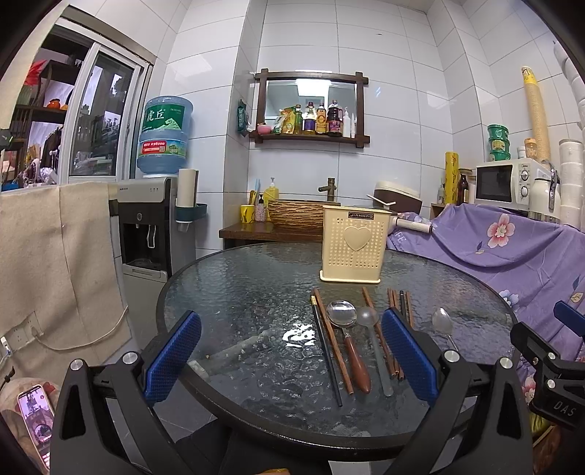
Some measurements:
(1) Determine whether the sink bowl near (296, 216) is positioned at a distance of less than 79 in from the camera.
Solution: yes
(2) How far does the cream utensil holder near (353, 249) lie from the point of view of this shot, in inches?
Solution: Looks like 17.7 in.
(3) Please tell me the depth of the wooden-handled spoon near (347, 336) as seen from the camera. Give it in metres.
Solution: It's roughly 0.264 m from the lens.
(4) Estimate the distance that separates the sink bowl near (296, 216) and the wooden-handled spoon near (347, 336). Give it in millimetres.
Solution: 820 mm or so.
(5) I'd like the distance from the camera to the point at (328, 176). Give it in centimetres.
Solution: Around 139.7 cm.
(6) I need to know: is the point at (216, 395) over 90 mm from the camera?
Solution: yes
